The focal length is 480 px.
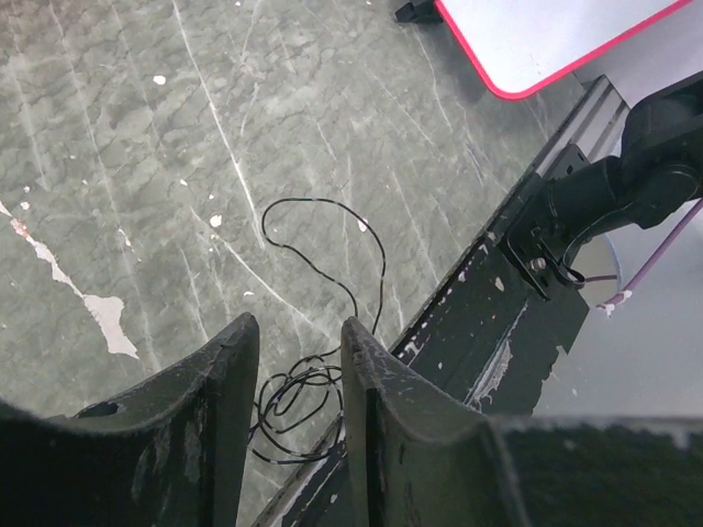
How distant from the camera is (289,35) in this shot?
35.2 centimetres

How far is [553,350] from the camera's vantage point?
40.6 centimetres

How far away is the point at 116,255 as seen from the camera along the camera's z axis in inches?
9.33

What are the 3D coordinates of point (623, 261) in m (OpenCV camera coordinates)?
(0.285, -0.002, 0.516)

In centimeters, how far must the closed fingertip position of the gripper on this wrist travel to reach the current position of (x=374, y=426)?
7.7

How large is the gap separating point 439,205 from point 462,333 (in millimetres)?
103

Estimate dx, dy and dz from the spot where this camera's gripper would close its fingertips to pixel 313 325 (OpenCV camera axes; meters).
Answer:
(-0.007, 0.020, 0.142)

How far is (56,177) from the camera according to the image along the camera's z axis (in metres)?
0.231

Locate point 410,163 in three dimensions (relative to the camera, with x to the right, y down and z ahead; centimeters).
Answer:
(4.6, -8.0, 38.3)

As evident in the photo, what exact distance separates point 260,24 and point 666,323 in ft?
1.661

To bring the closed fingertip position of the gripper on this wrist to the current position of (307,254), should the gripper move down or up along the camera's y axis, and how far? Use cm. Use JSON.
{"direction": "up", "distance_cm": 2.4}

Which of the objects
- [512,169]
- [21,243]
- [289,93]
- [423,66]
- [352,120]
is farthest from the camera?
[512,169]

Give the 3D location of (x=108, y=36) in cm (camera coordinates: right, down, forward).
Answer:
(-14.4, -13.5, 27.0)

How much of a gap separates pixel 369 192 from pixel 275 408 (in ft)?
0.553

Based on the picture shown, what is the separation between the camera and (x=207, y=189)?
0.276 m

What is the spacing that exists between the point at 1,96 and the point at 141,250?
10.4 cm

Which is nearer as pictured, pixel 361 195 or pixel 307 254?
pixel 307 254

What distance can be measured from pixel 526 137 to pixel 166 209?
0.378m

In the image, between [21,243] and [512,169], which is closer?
[21,243]

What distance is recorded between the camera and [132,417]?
6.7cm

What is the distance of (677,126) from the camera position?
351 mm

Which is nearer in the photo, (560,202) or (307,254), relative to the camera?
(307,254)

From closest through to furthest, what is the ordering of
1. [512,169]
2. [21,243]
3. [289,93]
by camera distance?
1. [21,243]
2. [289,93]
3. [512,169]

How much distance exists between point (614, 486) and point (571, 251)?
455 millimetres

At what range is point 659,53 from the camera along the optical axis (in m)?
0.608

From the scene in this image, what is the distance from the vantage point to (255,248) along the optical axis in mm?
283

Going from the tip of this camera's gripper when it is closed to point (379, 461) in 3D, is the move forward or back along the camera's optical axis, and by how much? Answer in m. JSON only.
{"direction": "back", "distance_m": 0.081}
